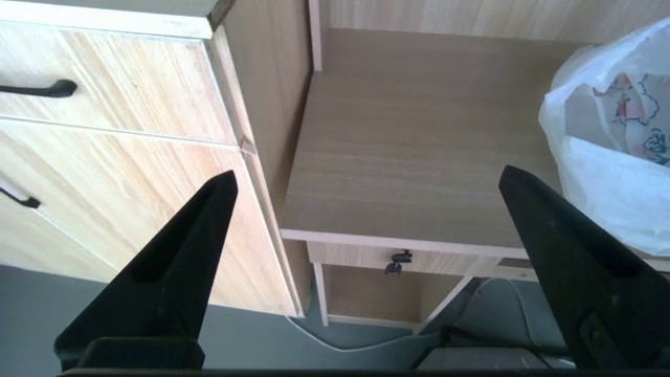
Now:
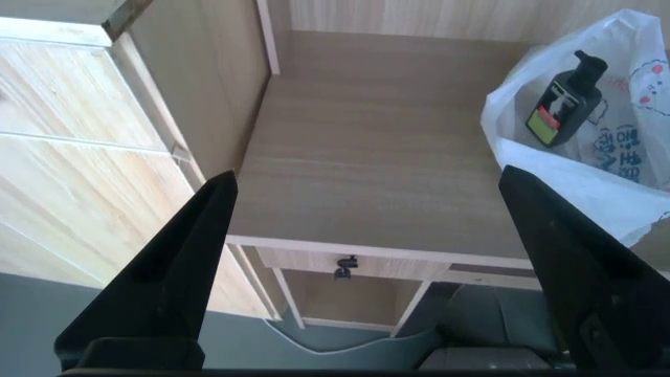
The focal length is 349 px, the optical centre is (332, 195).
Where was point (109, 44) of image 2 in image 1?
[209, 36]
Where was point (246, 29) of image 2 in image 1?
[299, 25]
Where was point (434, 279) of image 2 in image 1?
[478, 274]
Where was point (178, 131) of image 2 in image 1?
[248, 125]
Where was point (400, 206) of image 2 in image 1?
[455, 203]
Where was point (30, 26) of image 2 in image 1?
[132, 19]
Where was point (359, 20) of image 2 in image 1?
[399, 18]
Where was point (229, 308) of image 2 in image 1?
[256, 305]
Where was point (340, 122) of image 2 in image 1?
[387, 119]
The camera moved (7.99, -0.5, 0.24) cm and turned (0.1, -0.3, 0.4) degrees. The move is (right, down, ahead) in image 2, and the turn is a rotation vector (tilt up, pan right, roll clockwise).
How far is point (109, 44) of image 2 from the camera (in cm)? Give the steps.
Match in image 1: (209, 36)
Lens distortion: small
Without the rotation = (209, 36) rotated by (-0.1, 0.3, -0.4) degrees = (210, 38)
Shift in x = 210 - 109 = 101 px
Pixels from centre = 210 - 332 = -122 px
Depth = (focal length · move right - pixels from centre · move ahead) / shift = (349 · 7.99 - (-122) · 0.24) / 101 = (2788.51 - (-29.28)) / 101 = 2817.79 / 101 = 27.9 cm
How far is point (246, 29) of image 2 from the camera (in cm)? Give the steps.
Match in image 1: (299, 25)
Lens distortion: small
Without the rotation = (299, 25) rotated by (-0.1, 0.3, -0.4) degrees = (300, 26)
Shift in x = 300 - 246 = 54 px
Pixels from centre = 300 - 332 = -32 px
Depth = (focal length · move right - pixels from centre · move ahead) / shift = (349 · 7.99 - (-32) · 0.24) / 54 = (2788.51 - (-7.68)) / 54 = 2796.19 / 54 = 51.8 cm
